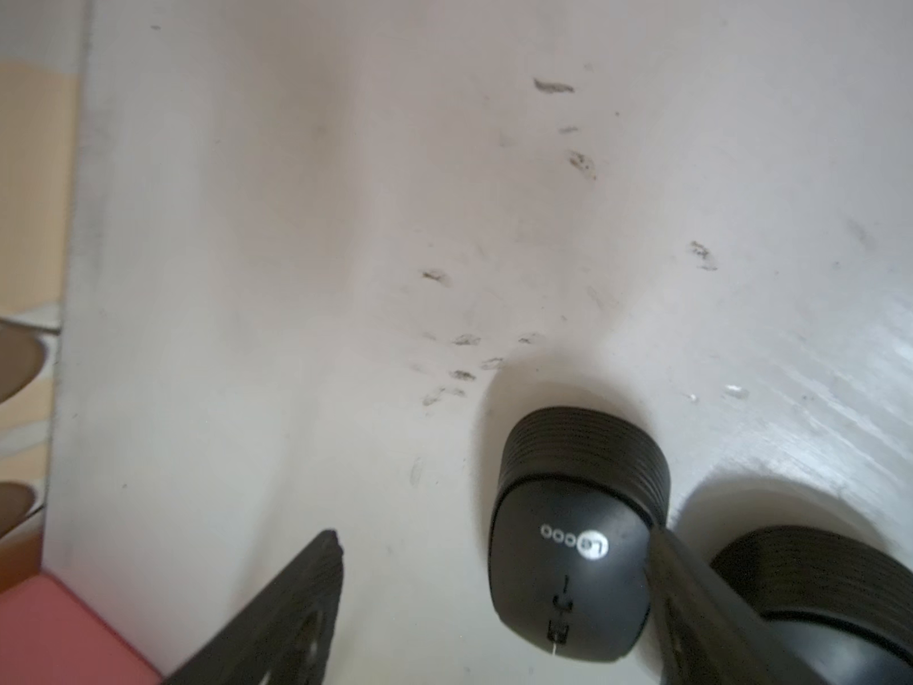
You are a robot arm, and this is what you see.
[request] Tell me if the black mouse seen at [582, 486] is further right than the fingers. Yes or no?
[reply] Yes
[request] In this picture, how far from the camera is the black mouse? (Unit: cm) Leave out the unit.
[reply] 11.2
